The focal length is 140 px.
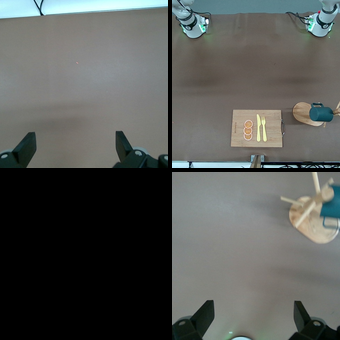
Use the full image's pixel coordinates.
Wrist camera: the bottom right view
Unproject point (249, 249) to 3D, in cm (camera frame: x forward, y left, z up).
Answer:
(60.2, 2.9, 2.8)

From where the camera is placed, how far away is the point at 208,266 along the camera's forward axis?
0.641 m

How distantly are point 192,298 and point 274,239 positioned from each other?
0.501 metres

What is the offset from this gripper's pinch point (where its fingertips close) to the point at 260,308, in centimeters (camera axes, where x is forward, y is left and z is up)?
(49.5, -2.4, -19.0)

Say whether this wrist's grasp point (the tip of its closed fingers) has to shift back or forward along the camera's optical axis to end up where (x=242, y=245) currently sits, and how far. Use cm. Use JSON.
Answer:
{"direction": "forward", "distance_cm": 43.7}

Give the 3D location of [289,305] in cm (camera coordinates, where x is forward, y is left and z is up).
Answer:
(63.9, -15.9, -23.8)

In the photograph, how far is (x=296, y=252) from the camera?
58.2cm

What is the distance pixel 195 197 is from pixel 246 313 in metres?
0.582

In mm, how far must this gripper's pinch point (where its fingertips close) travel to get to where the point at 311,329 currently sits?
81

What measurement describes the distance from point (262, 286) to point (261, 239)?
220 mm

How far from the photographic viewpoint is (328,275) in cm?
58.7

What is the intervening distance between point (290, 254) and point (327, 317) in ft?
1.191

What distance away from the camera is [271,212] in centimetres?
55.8

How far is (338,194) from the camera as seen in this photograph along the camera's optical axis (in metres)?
0.300

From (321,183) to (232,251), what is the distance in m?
0.454

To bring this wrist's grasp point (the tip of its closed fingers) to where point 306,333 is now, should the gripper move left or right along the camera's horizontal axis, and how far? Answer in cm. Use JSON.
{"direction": "right", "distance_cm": 3.8}

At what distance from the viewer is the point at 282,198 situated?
0.405 metres

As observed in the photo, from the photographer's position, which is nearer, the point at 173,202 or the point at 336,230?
the point at 336,230

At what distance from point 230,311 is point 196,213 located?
0.485 m

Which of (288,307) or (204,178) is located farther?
(288,307)

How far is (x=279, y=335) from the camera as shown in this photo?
2.235 ft

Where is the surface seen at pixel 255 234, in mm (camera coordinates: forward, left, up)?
(584, 2, 94)

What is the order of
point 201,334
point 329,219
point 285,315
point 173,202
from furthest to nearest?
point 285,315 → point 173,202 → point 329,219 → point 201,334

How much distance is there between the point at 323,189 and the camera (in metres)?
0.264

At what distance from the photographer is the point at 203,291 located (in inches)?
26.45

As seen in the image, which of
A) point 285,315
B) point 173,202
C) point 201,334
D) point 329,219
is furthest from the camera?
point 285,315
